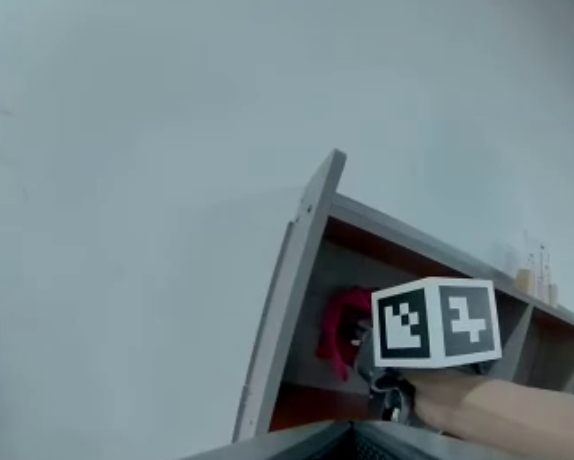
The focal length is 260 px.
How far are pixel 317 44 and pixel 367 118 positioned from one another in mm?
145

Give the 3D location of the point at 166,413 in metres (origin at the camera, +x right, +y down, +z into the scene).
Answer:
(-0.177, 0.233, 0.305)

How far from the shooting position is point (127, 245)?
33.0cm

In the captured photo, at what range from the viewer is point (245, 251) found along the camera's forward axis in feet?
1.14

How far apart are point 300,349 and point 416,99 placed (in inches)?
17.59

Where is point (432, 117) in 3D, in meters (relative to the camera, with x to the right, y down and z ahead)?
(0.239, -0.209, 0.414)

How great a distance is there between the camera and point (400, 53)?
42.2 cm

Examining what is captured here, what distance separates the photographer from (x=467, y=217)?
401 mm

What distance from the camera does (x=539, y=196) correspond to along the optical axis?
17.45 inches

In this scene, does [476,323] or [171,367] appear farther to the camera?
[171,367]

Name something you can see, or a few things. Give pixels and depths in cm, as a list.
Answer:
- cloth (335,316): 30.4 cm

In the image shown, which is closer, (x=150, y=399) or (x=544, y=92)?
(x=150, y=399)

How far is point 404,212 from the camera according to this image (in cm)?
38.3

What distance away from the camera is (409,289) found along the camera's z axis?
17.7 cm

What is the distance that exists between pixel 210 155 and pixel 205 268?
0.470ft

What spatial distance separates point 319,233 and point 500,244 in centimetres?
42.4

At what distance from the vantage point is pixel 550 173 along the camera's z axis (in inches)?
18.13

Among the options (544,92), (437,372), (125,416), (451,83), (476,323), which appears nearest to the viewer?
(476,323)
